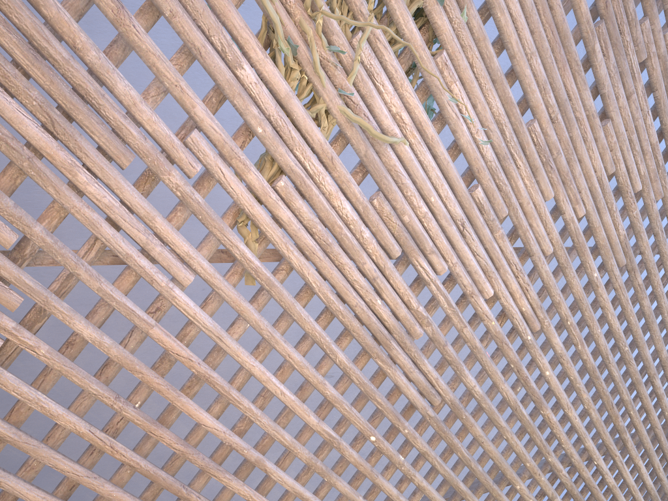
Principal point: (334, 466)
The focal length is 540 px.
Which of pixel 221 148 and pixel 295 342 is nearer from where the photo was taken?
pixel 221 148

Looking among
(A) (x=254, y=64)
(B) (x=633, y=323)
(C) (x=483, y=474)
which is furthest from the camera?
(B) (x=633, y=323)

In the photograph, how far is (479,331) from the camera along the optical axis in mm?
3191

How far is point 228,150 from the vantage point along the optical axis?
1010 mm

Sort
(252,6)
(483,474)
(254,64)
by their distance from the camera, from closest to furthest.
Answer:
(254,64) < (483,474) < (252,6)

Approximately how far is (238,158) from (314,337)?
386 millimetres

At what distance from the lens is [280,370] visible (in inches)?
50.8

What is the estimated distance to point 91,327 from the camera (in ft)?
3.24

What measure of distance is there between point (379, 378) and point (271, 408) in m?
1.42

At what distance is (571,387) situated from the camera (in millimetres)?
1915

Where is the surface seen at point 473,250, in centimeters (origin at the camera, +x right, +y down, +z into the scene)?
(36, -57, 140)

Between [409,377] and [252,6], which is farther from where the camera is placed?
[252,6]

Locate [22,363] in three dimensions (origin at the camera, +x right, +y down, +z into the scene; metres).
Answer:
(-1.30, -0.43, 2.24)

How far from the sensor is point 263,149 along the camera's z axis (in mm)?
2352

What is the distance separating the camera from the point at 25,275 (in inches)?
35.8

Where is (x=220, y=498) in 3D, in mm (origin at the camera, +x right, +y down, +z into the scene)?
(-277, 78, 1316)

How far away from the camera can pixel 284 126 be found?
1.05 m

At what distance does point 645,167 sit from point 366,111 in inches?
40.8

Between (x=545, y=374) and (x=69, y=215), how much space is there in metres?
1.91

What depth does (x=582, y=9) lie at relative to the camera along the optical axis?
1333mm

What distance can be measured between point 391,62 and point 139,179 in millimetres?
583

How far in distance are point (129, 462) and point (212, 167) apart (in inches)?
23.4

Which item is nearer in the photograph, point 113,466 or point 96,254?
point 96,254
